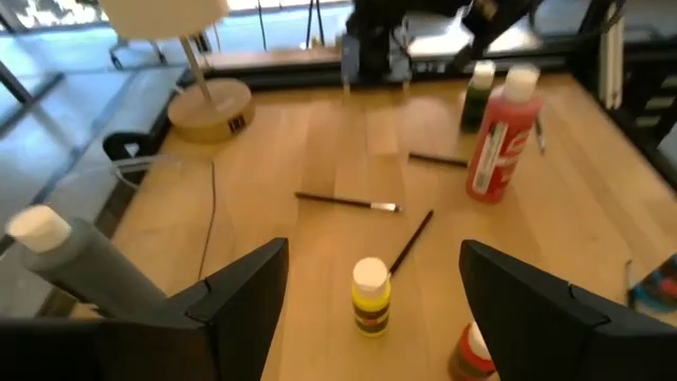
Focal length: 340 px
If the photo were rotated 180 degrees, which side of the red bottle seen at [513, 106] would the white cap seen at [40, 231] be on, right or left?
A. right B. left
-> A
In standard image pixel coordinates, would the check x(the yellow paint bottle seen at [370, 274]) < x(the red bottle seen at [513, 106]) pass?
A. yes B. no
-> A
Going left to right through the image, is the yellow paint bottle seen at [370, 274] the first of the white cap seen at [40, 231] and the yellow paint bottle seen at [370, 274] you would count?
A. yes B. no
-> B
